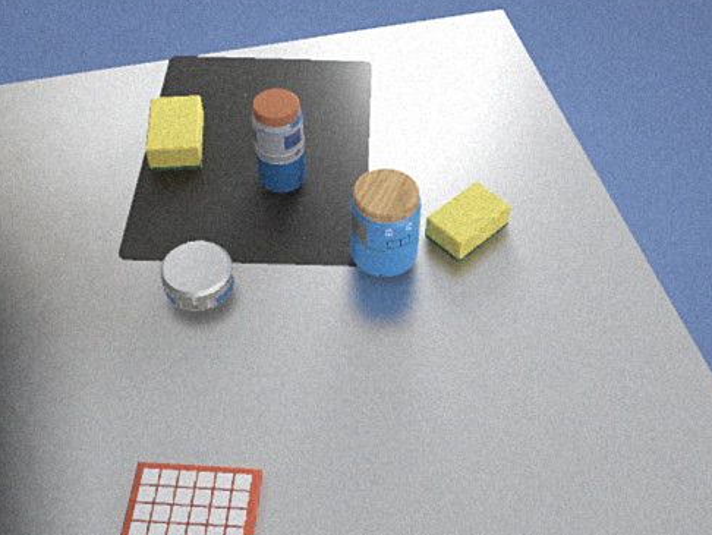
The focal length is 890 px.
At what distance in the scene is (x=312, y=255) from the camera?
1.125 meters

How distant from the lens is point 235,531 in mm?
886

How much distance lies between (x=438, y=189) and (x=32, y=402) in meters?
0.568

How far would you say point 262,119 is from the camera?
1092 millimetres

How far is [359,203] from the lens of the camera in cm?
102.6

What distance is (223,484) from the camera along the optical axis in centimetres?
91.7

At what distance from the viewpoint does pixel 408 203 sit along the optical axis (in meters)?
1.026

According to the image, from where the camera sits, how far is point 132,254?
1127 mm

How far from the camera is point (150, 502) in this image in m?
0.907

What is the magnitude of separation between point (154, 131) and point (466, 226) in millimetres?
441

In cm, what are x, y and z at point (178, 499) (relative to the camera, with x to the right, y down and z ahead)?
(-17.9, 23.3, 90.7)

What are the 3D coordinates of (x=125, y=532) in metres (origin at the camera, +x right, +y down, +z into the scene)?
(-0.227, 0.261, 0.889)

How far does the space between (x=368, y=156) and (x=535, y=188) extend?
0.232 meters

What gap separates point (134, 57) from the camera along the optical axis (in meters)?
2.784

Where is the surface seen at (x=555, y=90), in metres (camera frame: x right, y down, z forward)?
(0.605, -0.537, 2.690)
